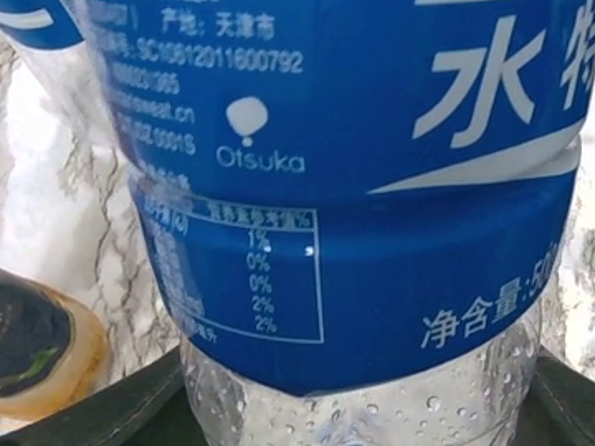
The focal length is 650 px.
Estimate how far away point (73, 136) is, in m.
0.400
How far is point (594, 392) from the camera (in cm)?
9.8
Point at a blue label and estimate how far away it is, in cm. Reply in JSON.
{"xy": [347, 40], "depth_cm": 4.9}
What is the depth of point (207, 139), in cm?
5.5
